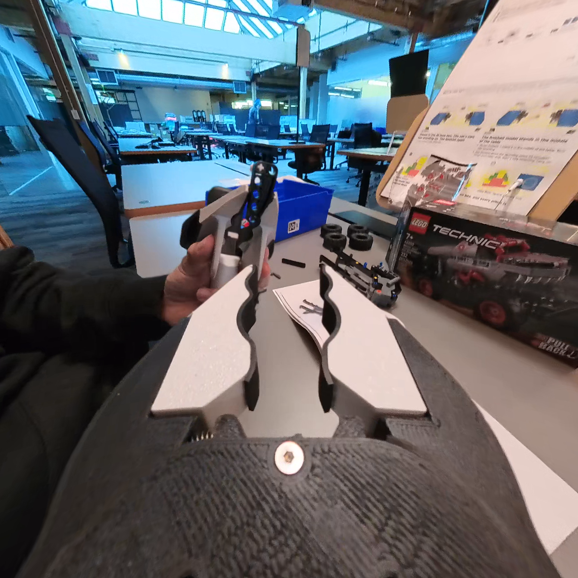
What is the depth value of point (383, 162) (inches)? about 82.3 inches
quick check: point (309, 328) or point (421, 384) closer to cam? point (421, 384)
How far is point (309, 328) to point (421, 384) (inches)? about 10.0 inches
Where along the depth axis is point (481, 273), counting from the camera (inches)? about 13.6 inches
